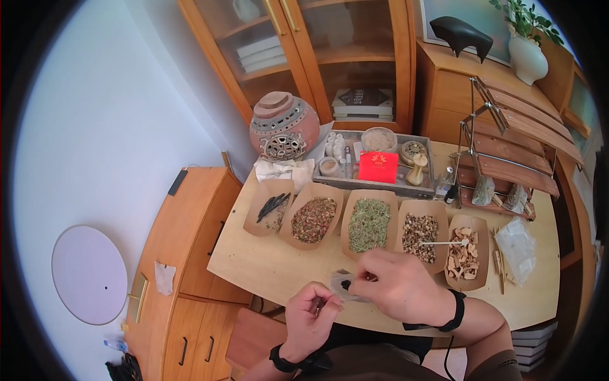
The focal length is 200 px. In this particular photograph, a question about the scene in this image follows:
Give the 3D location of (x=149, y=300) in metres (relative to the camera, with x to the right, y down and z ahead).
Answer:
(-0.743, 0.477, 0.565)

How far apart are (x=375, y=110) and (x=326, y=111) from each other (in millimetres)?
207

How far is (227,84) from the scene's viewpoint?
711 mm

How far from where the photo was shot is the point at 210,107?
86.5 centimetres

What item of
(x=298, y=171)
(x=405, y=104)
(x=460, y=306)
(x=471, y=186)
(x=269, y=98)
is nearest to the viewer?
(x=460, y=306)

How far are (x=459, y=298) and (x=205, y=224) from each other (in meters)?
0.828

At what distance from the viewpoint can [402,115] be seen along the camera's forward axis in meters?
0.661

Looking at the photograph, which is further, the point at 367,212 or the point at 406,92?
the point at 406,92

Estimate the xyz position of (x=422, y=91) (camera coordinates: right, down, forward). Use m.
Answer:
(0.428, -0.404, 0.588)

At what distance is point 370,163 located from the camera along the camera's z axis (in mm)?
459

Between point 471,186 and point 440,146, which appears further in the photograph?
point 440,146

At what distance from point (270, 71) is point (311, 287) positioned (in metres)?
0.787

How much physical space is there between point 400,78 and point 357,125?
0.292 m

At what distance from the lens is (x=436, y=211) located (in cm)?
38.3

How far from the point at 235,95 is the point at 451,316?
1008 mm

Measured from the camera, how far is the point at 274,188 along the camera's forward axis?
55.2cm

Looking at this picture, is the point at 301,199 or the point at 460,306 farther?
the point at 301,199

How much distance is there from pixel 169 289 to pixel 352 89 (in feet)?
4.012

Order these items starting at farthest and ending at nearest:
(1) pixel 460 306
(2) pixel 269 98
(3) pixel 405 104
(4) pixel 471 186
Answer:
(3) pixel 405 104, (2) pixel 269 98, (4) pixel 471 186, (1) pixel 460 306

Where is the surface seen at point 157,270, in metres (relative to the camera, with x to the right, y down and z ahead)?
(-0.688, 0.333, 0.622)

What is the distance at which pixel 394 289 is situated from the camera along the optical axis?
19.0 cm

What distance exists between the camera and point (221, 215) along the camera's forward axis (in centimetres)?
80.3

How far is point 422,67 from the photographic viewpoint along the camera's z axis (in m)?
0.503
